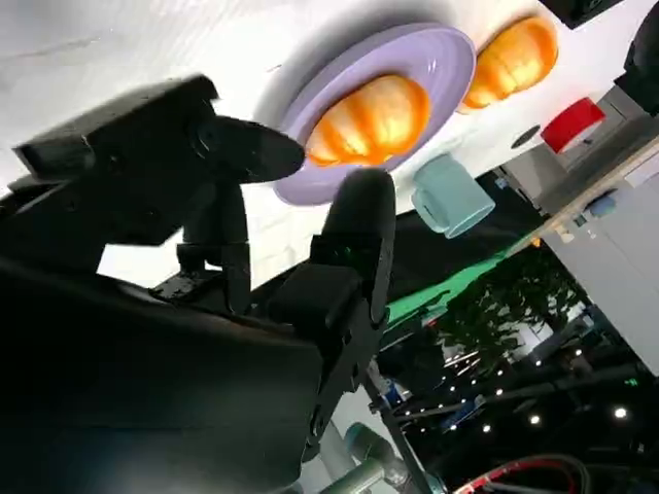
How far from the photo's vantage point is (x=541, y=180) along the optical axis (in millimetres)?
2101

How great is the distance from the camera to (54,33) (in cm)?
16.5

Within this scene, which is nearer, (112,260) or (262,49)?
(262,49)

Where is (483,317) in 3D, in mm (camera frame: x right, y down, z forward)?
(1639, 710, 4299)

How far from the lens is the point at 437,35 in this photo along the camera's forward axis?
27.9 cm

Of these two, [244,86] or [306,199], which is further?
[306,199]

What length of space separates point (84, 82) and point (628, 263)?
2.63 metres

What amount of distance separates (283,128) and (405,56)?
110mm

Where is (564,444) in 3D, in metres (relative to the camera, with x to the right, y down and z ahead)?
(2.528, 2.083, 4.296)

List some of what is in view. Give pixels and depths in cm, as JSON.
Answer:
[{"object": "plate", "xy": [443, 62], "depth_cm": 32.3}]

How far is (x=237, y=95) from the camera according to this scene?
25.2 cm

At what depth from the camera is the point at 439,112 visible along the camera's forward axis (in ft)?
1.24

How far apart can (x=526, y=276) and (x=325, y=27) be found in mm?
4448

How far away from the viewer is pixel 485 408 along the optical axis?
15.540 feet

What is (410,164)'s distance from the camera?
0.51 meters

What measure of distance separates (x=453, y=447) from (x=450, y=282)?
454.7cm

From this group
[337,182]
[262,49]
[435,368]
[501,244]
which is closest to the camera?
[262,49]

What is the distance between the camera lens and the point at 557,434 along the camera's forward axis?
4.35 metres
